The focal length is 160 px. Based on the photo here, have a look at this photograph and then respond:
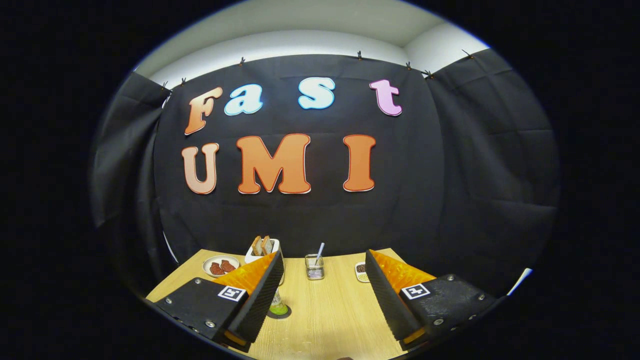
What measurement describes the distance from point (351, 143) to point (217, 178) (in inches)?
26.81

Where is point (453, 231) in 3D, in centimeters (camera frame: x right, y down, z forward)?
(71.4, 28.4, 66.2)

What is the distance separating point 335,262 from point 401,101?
39.13 inches

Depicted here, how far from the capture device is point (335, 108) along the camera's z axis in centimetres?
68.6

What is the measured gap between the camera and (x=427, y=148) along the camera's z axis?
28.37 inches

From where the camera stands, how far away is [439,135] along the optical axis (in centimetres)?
72.1

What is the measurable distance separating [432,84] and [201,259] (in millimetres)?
1829

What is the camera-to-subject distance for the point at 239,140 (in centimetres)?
68.1

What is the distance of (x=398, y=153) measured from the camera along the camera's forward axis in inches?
28.08

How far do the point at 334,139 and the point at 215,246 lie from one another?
932mm

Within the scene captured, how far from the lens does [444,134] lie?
70.3cm

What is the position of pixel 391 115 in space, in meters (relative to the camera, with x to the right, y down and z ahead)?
(0.338, -0.408, 0.703)

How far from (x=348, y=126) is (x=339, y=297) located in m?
0.793

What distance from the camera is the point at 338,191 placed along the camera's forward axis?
71.5 cm

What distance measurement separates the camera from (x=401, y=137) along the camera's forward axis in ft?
2.329

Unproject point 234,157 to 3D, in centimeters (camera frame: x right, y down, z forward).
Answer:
(-43.4, -15.9, 69.3)

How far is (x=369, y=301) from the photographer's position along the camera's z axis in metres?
0.396

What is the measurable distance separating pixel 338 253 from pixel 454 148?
2.905 feet
